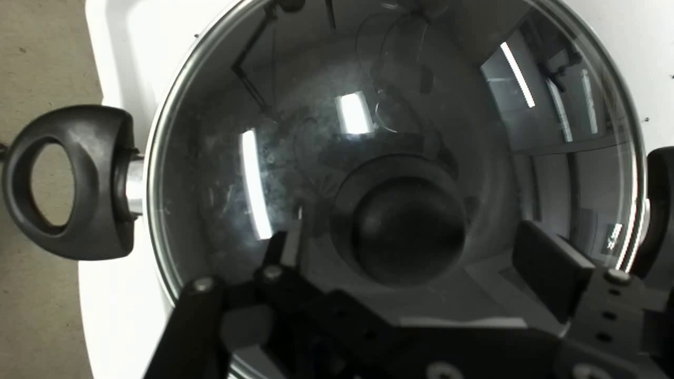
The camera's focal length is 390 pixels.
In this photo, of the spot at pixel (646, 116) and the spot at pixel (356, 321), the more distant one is the spot at pixel (646, 116).
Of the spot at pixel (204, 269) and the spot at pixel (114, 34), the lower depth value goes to the spot at pixel (204, 269).
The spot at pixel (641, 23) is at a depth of 28.9 cm.
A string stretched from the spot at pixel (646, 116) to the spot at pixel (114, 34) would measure 40.2 cm.
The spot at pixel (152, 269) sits 32.8 cm from the camera.
